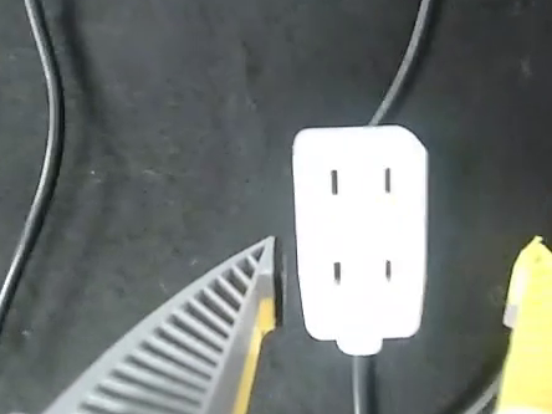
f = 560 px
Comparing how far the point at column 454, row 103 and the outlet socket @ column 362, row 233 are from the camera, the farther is the point at column 454, row 103.
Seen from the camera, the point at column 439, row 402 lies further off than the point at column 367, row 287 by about 0.04m.
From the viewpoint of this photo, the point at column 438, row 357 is 0.15m away.
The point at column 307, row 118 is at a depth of 0.15m.
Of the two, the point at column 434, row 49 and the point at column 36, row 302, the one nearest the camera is the point at column 434, row 49.
